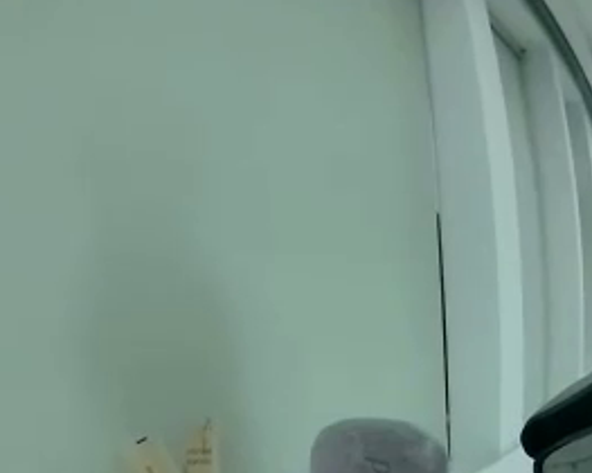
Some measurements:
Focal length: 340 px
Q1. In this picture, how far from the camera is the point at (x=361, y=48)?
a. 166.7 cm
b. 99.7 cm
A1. b. 99.7 cm

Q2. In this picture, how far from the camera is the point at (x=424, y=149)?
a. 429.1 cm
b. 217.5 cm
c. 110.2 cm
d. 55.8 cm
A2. c. 110.2 cm

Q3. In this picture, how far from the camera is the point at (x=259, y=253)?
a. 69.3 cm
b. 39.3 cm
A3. a. 69.3 cm

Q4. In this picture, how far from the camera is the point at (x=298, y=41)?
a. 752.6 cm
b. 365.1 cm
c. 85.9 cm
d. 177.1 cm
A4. c. 85.9 cm

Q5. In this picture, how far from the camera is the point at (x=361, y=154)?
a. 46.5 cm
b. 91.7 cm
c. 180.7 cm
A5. b. 91.7 cm

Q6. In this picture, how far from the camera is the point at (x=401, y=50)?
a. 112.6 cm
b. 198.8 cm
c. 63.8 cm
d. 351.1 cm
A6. a. 112.6 cm

